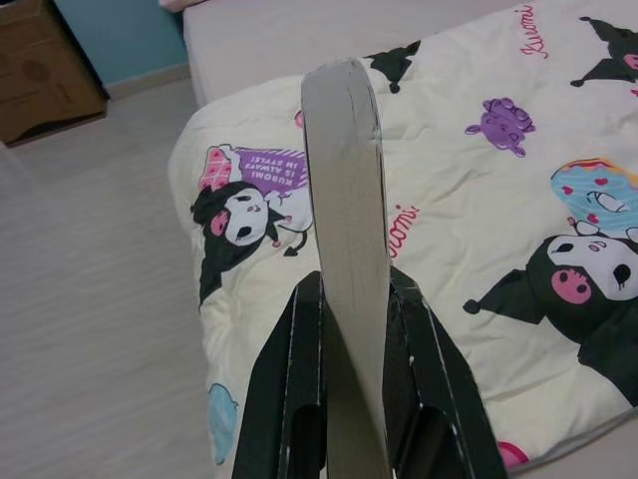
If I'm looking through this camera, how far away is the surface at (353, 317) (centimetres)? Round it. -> Its depth is about 8 centimetres.
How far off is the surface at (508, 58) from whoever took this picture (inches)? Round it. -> Around 27 inches.
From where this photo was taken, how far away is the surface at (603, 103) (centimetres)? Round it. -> Roughly 60 centimetres from the viewpoint.
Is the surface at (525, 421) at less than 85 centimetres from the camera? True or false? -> true
